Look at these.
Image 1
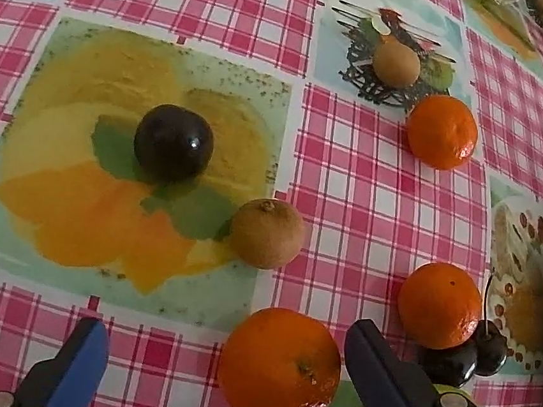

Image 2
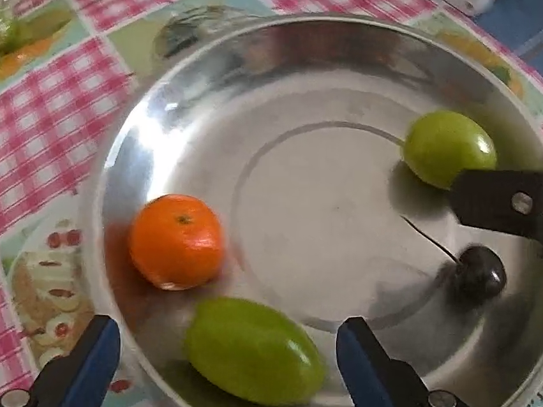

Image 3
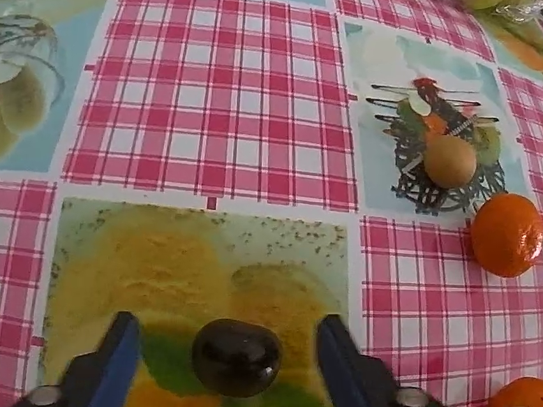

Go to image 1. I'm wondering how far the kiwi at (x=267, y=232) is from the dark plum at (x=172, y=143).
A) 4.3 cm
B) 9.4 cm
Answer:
A
